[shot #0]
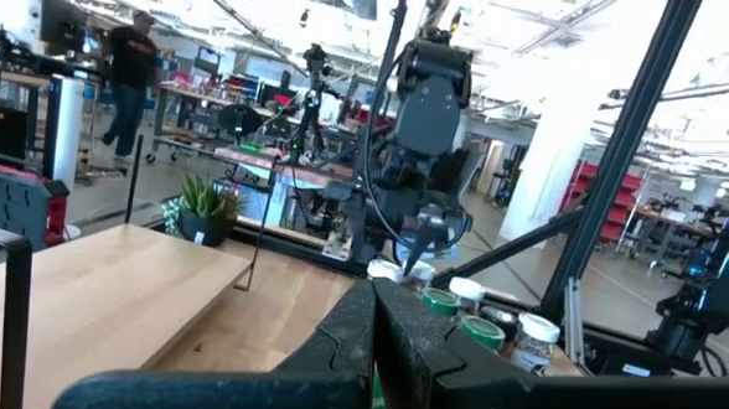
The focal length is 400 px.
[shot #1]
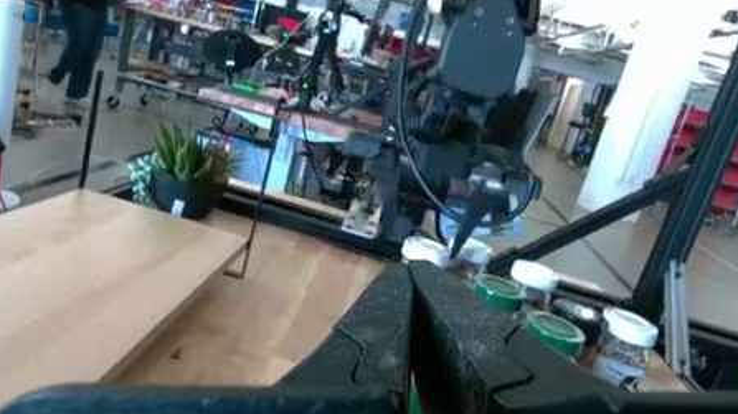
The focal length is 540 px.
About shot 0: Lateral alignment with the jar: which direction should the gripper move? right
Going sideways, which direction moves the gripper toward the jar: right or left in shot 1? right
